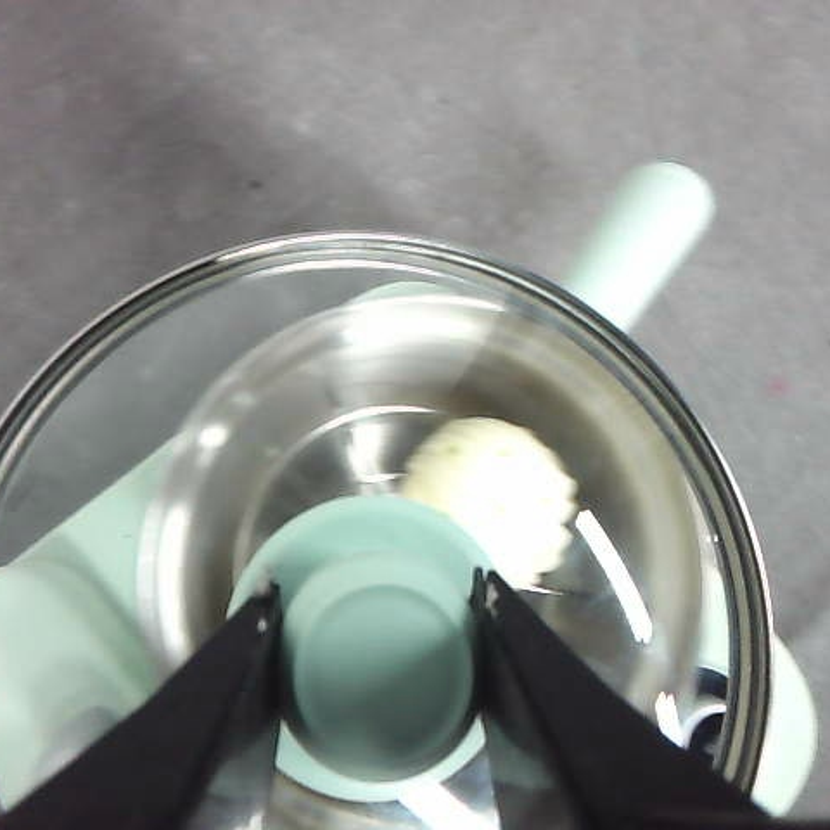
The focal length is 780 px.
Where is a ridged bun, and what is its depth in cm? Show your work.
Position in the image: (498, 495)
Edge pixels: (432, 435), (568, 546)
Size in the image = √((568 - 432)² + (546 - 435)²) = 176 px
Physical size ≈ 3.9 cm
Distance from the camera = focal length · physical size / size in the image = 780 · 3.9 / 176 = 17.3 cm
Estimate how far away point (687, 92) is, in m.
0.41
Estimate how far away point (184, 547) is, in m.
0.16
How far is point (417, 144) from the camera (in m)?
0.39
